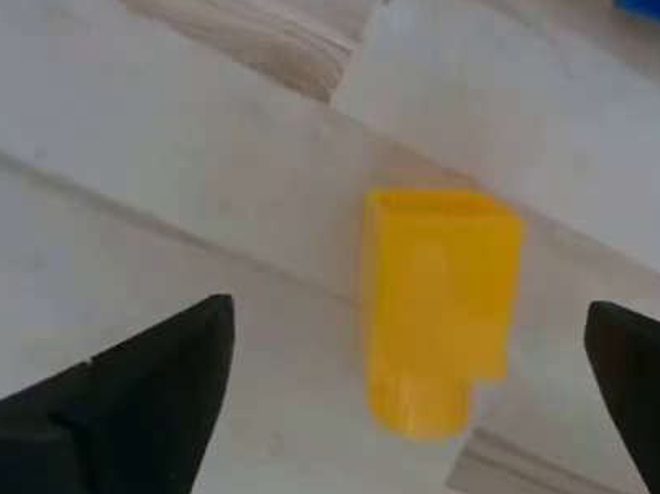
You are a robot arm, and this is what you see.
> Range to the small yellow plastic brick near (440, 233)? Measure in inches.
It's 4.4 inches away.
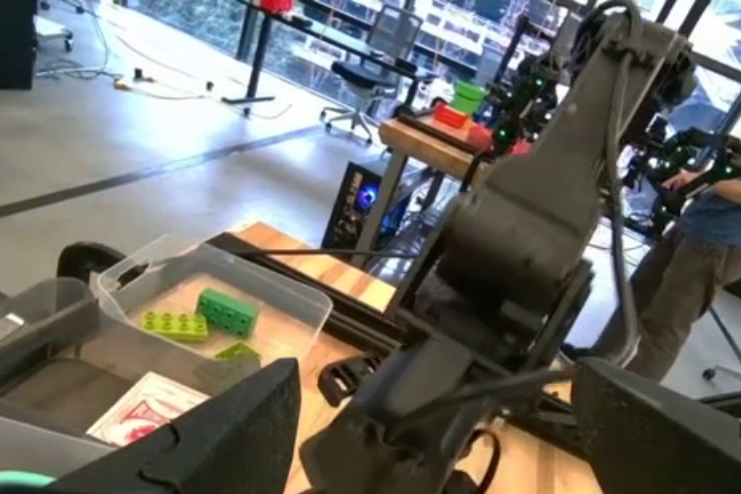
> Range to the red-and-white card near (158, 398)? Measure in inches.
It's 16.3 inches away.
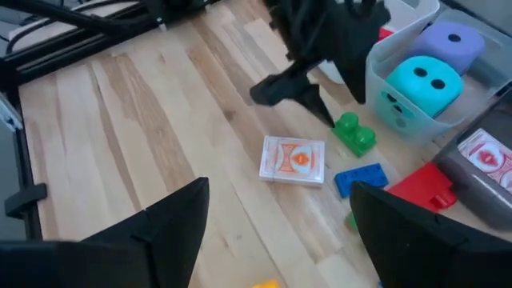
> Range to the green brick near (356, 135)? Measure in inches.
It's 15.1 inches away.
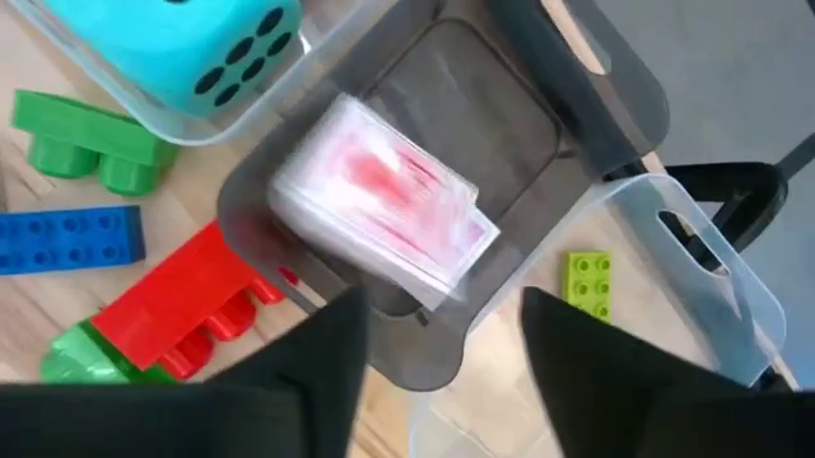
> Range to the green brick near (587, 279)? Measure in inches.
It's 11.1 inches away.
